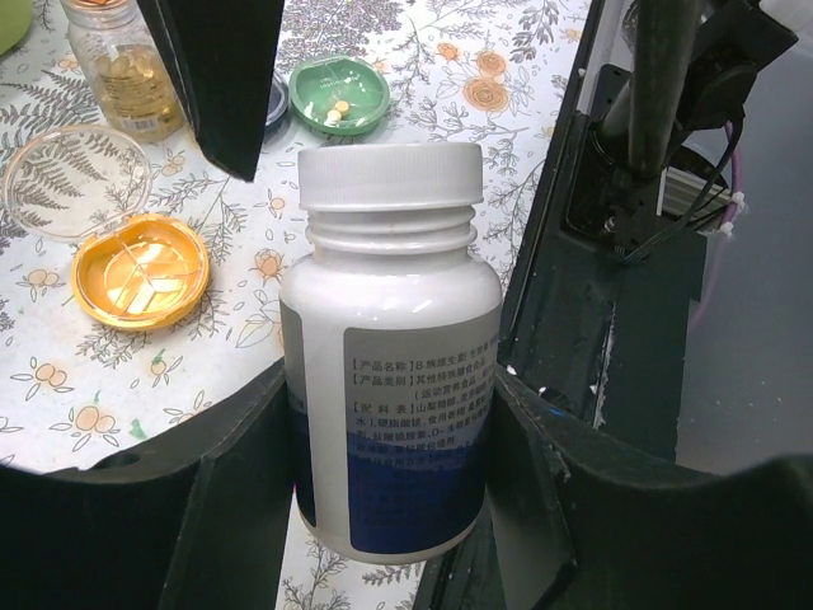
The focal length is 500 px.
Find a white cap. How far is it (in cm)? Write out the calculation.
Position in the image: (365, 177)
Edge pixels: (300, 180), (482, 175)
Size in the image = sqrt((482 - 300)^2 + (180 - 175)^2) = 182 px
Real size: about 3.6 cm
Distance from the camera = focal length * real size / size in the image = 500 * 3.6 / 182 = 9.9 cm
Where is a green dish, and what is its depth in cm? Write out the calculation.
Position in the image: (320, 83)
Edge pixels: (291, 95), (389, 95)
Size in the image = 389 - 291 = 98 px
Real size: about 7.2 cm
Distance from the camera = focal length * real size / size in the image = 500 * 7.2 / 98 = 36.7 cm
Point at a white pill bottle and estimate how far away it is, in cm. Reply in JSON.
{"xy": [390, 310], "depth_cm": 9.3}
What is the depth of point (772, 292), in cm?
38.1
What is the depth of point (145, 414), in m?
0.269
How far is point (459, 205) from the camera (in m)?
0.095
